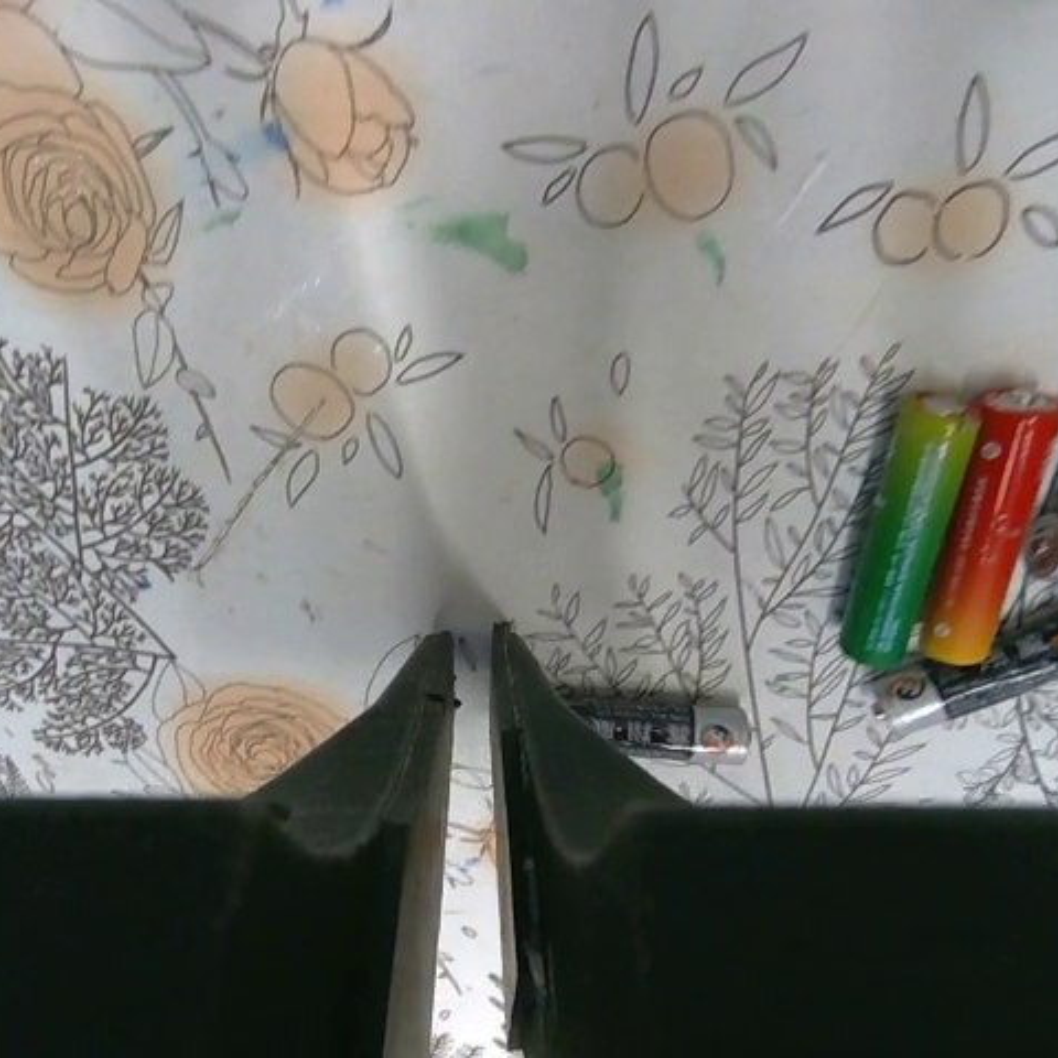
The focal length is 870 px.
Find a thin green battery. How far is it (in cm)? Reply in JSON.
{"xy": [935, 428], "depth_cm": 11.5}
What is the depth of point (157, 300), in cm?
12.1
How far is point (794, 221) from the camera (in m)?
0.110
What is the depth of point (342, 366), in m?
0.125
